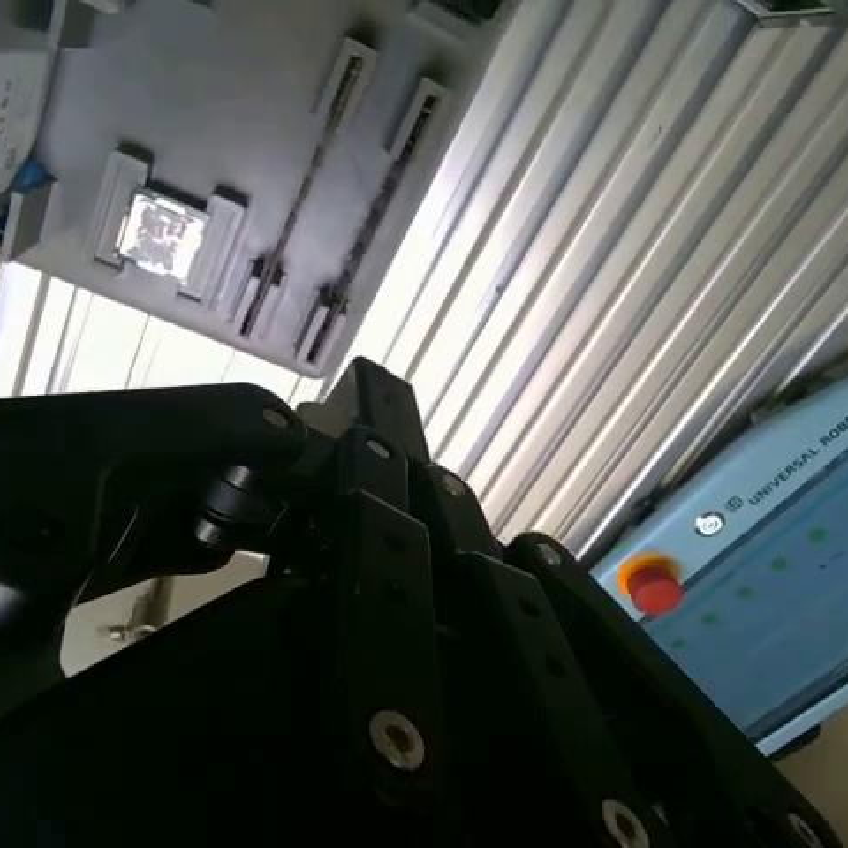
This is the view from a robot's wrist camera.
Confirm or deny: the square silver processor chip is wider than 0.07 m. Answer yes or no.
no
